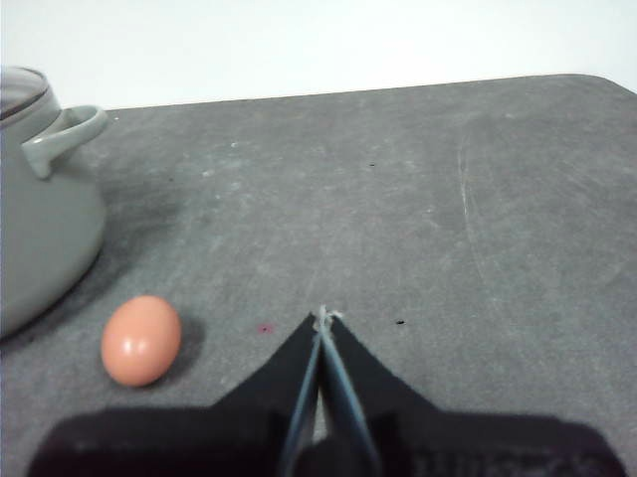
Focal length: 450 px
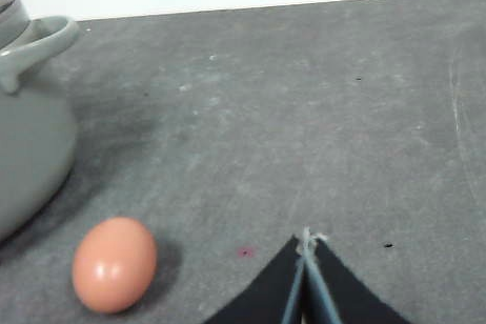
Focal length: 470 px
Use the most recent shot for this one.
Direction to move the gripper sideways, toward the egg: left.
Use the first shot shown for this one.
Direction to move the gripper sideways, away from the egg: right.
